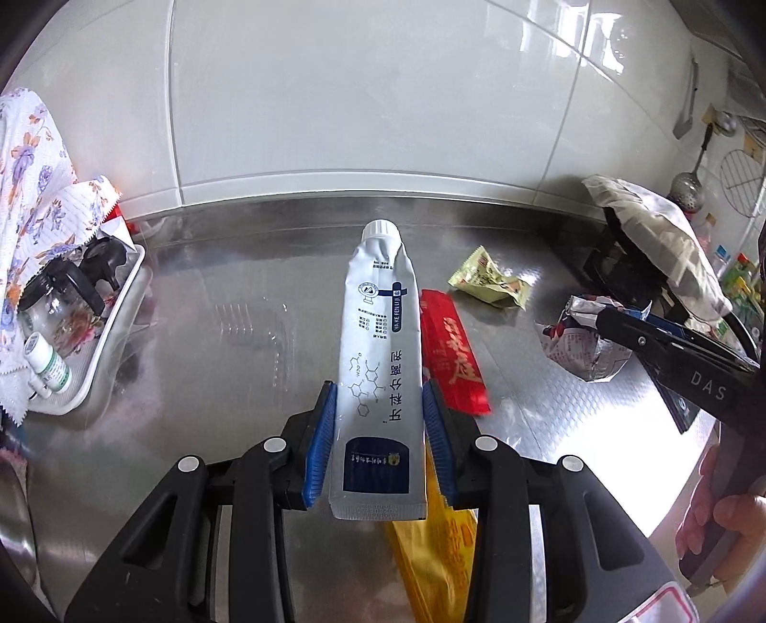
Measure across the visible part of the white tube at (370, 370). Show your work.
Actual span ≈ 3.8 cm
Endpoints: (338, 372), (421, 369)
Span in pixels = √((421 - 338)² + (372 - 369)²) = 83 px
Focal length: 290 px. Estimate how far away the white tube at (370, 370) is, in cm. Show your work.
Depth = focal length × actual span / span in pixels = 290 × 3.8 / 83 = 13.3 cm
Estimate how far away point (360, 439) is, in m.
0.111
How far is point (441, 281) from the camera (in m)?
0.348
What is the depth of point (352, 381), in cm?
12.3
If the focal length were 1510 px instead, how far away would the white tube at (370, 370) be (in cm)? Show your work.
Depth = focal length × actual span / span in pixels = 1510 × 3.8 / 83 = 69.1 cm
